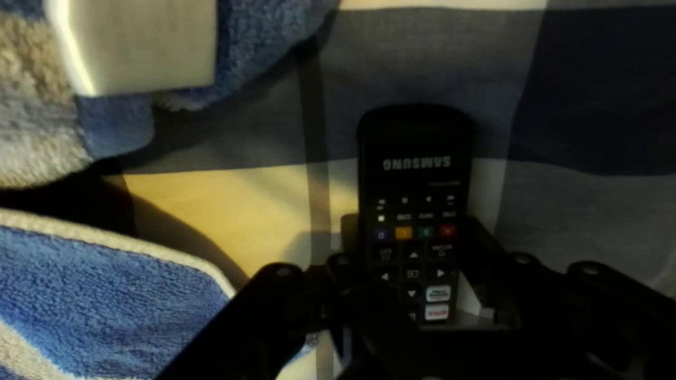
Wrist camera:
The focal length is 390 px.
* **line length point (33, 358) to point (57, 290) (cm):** 7.4
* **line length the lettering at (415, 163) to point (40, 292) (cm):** 14.3
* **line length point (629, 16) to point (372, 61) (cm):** 7.6
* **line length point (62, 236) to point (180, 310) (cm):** 5.4
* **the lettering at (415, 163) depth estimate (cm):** 13.7
